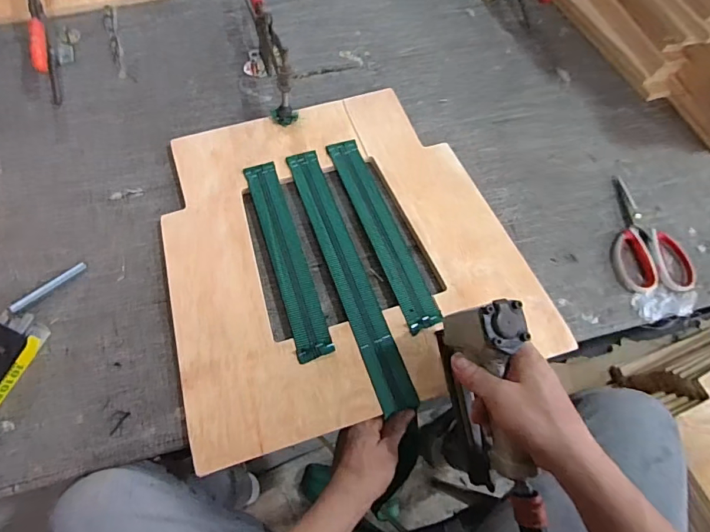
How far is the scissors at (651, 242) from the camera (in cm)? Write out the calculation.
Edges: (611, 180), (696, 276)
True size parallel to the image plane ≈ 18.5 cm
Size in the image = sqrt((696 - 611)^2 + (276 - 180)^2) = 128 px
Focal length ≈ 430 px
Depth = focal length * true size / size in the image = 430 * 18.5 / 128 = 62.1 cm
